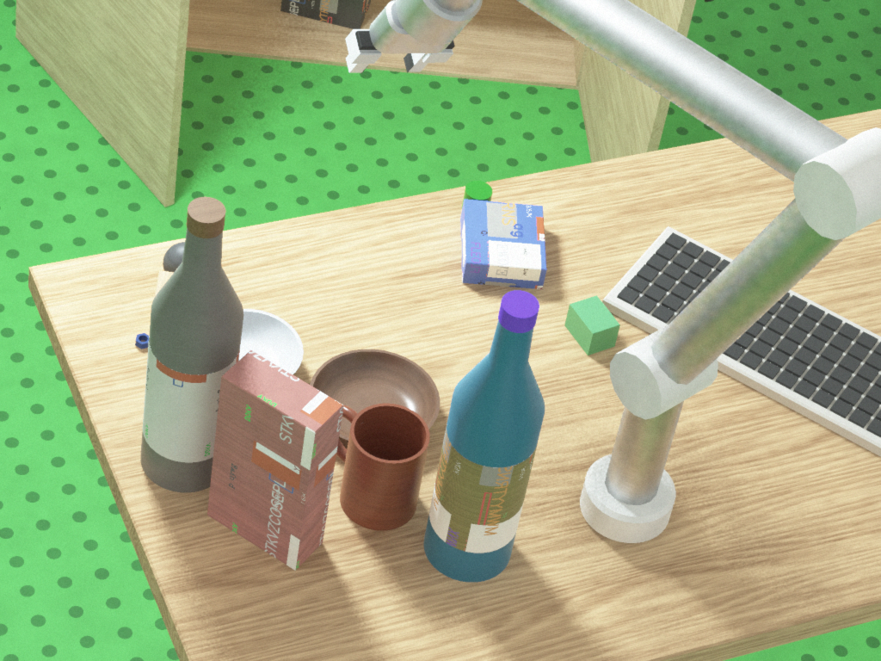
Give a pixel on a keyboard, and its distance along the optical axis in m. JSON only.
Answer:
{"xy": [776, 349], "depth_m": 2.420}

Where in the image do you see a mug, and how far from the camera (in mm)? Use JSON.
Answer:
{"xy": [383, 465], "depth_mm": 2167}

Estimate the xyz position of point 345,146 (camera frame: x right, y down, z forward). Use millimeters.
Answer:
(-134, -259, 3643)

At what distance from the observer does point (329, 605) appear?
2165 mm

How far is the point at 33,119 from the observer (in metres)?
3.598

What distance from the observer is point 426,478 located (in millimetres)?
2276

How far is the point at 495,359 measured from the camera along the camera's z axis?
2043 mm

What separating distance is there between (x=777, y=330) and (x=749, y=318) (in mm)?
427

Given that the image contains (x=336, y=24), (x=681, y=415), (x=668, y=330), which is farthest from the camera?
(x=336, y=24)

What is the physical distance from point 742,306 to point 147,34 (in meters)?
1.536

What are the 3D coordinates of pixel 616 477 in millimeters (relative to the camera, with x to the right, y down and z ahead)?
(151, 126, 2227)

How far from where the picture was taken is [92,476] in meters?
3.167

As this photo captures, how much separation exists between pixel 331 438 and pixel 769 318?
541mm

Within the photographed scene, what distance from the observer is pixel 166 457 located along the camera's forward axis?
2.200 m

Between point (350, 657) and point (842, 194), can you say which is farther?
point (350, 657)

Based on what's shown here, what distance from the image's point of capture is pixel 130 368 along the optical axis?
2.320 meters

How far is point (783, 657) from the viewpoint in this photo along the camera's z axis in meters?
3.111

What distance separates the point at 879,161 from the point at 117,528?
1.490 meters
